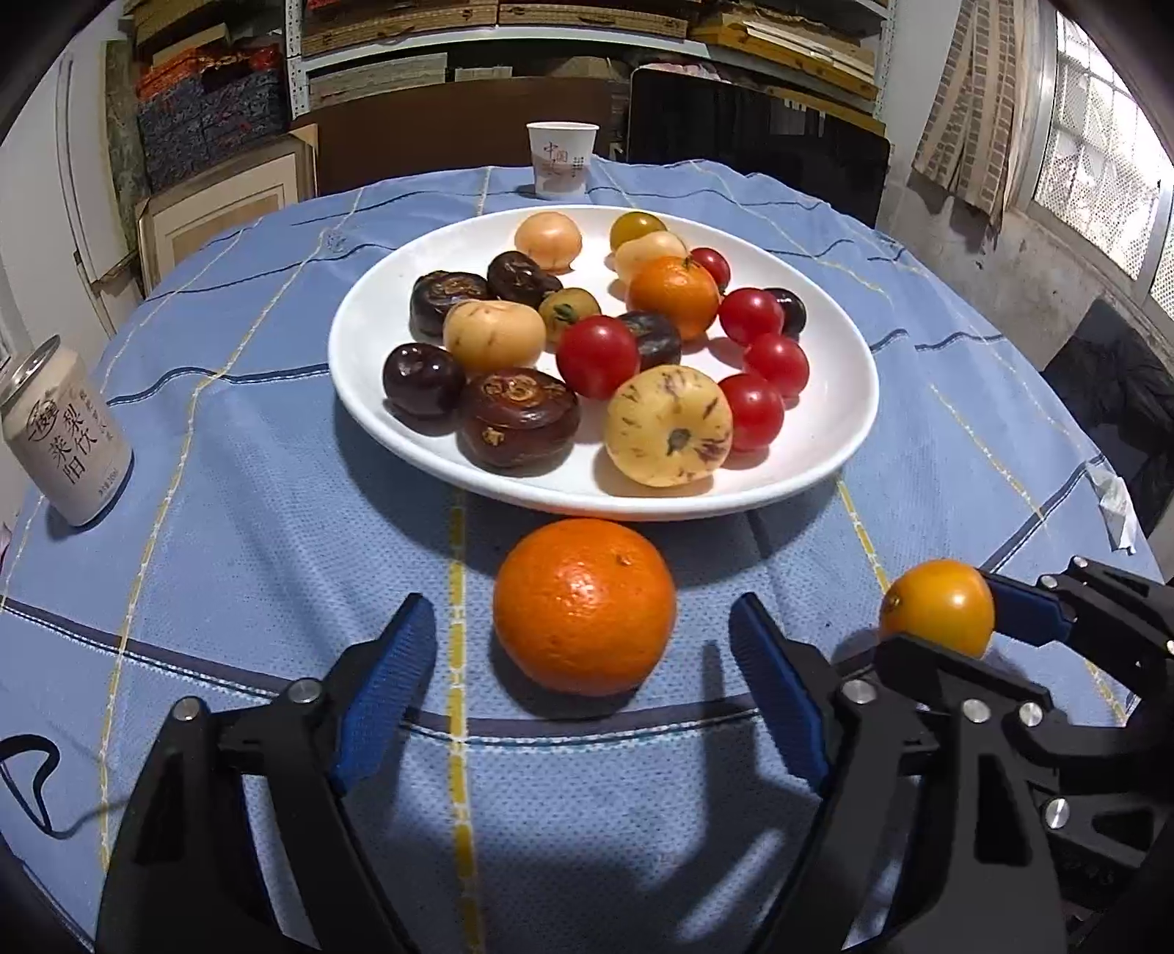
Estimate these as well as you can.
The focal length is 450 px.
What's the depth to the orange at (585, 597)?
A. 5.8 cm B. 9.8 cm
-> B. 9.8 cm
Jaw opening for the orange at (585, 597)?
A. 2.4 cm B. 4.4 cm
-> B. 4.4 cm
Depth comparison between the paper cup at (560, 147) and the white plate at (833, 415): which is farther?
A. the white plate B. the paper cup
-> B. the paper cup
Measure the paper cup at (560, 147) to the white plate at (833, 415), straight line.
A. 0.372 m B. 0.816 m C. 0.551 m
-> A. 0.372 m
